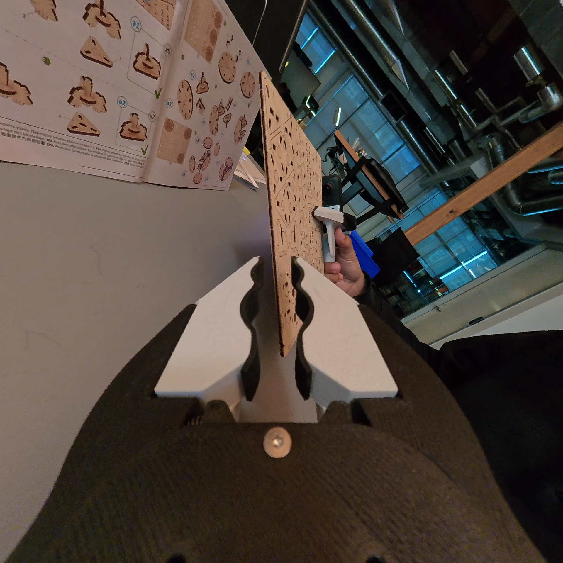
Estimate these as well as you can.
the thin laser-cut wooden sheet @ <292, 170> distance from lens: 19.6 centimeters.
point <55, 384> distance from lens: 10.3 centimeters.
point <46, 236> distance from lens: 13.6 centimeters.
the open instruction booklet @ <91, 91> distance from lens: 16.3 centimeters.
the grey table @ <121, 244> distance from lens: 17.3 centimeters.
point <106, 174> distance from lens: 19.9 centimeters.
